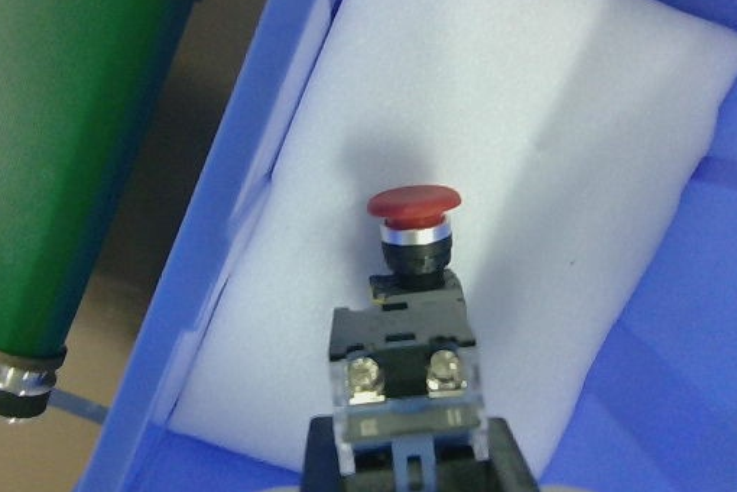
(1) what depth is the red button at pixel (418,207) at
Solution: About 26.3 centimeters from the camera.
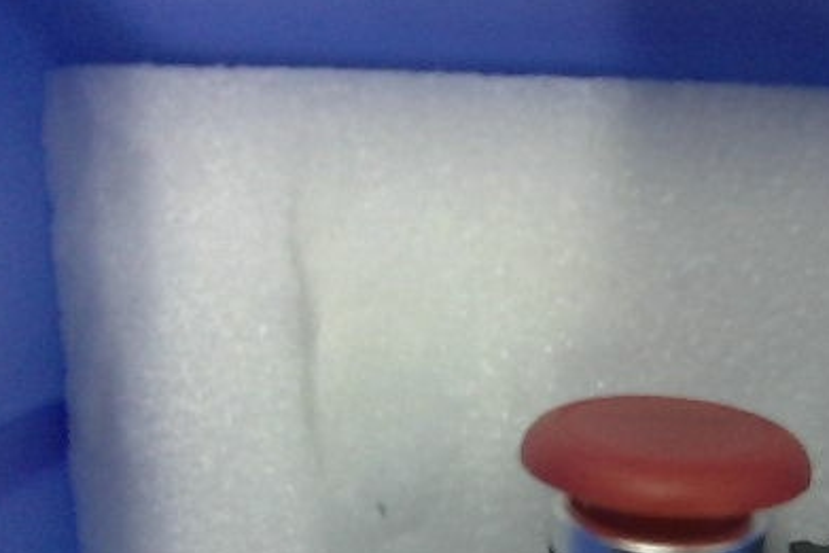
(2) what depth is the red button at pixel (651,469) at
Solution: About 12.9 centimeters from the camera.
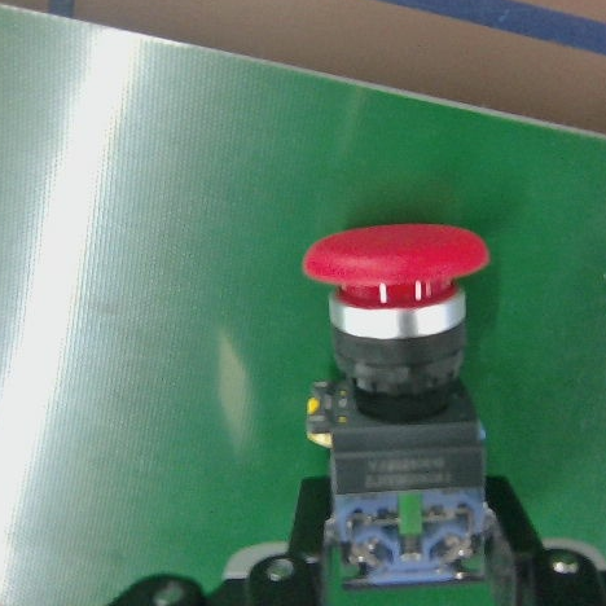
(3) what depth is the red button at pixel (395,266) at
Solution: About 12.4 centimeters from the camera.
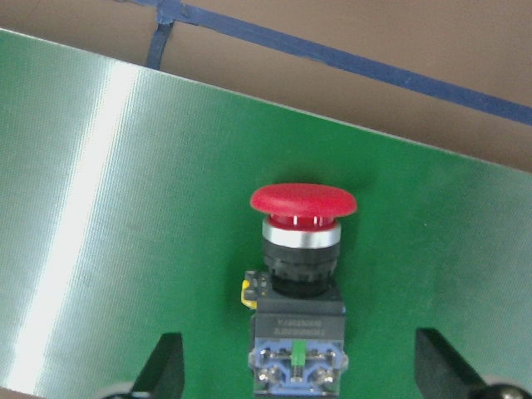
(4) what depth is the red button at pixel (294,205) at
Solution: About 14.4 centimeters from the camera.
